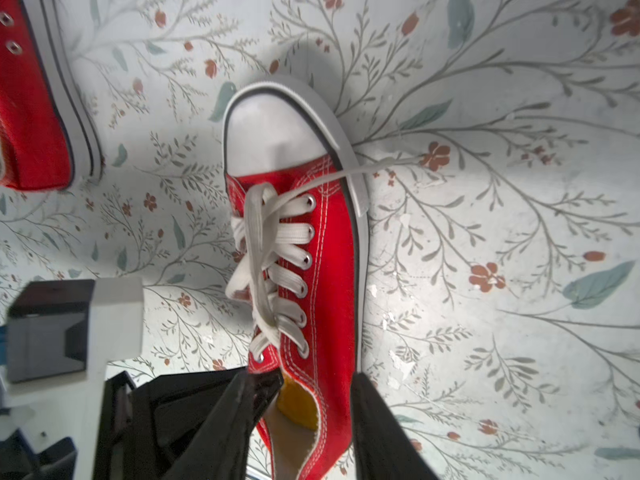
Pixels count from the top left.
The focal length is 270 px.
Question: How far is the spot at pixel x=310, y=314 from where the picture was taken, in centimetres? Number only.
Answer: 15.2

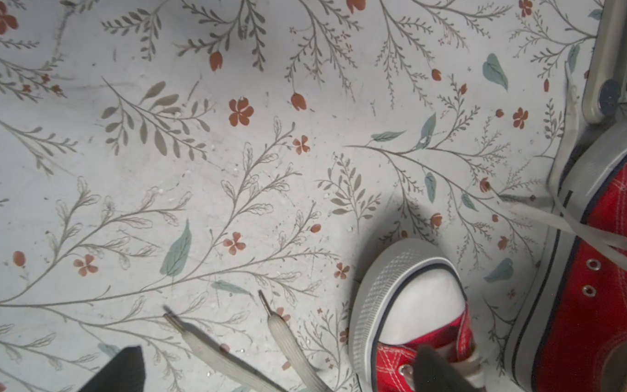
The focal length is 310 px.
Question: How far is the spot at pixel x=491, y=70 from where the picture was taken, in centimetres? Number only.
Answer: 26.0

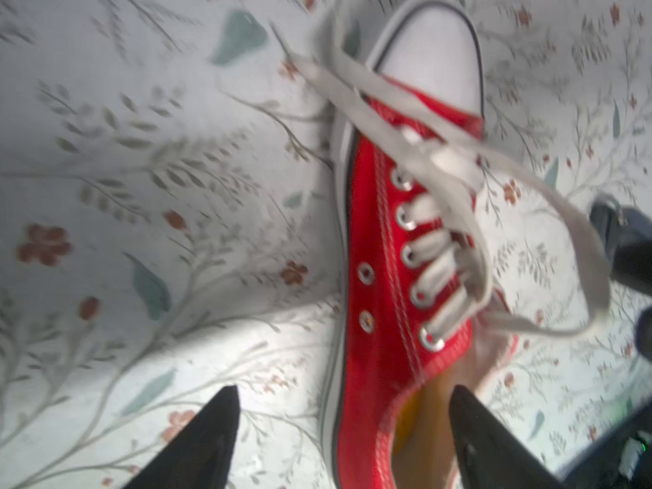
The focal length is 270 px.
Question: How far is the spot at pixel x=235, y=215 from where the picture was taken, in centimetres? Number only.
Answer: 14.1

